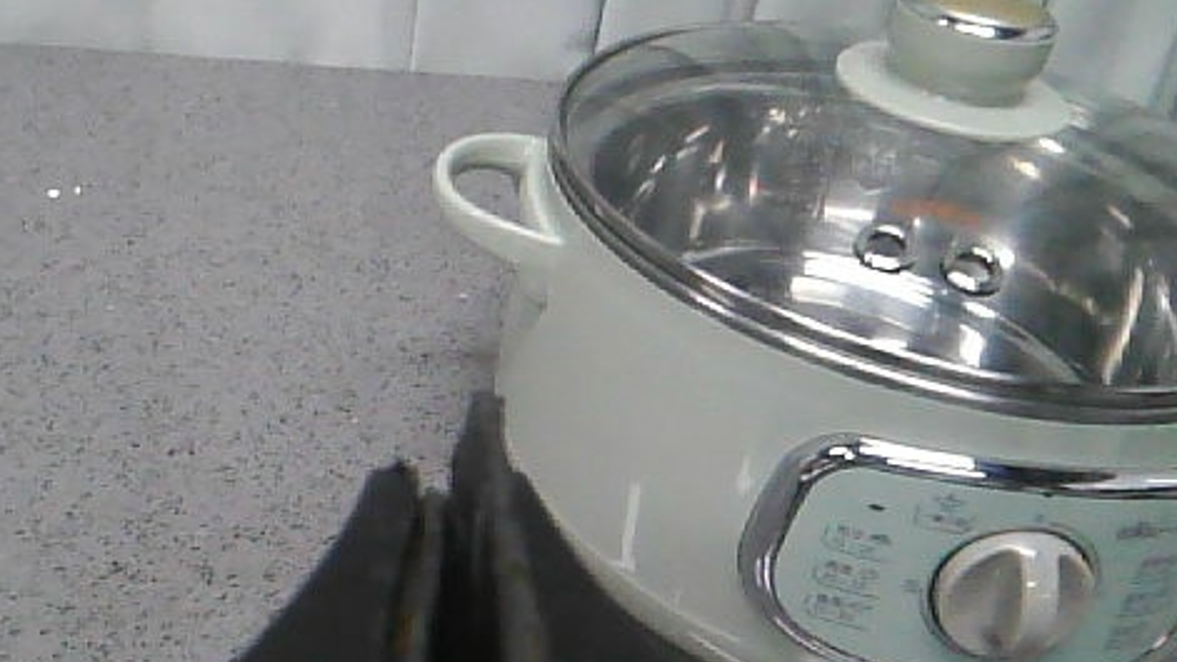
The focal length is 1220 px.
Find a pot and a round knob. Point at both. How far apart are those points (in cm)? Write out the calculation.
Pot: at (878, 353), depth ≈ 30.0 cm
Round knob: at (1013, 590), depth ≈ 30.8 cm
Offset in the image plane ≈ 6.9 cm
Depth offset = 30.8 - 30.0 = 0.8 cm
Total distance = √(offset in the image plane² + depth offset²) = √(6.9² + 0.8²) = 6.9 cm
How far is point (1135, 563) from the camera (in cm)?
31.6
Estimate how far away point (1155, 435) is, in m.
0.30
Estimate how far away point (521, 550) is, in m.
0.10
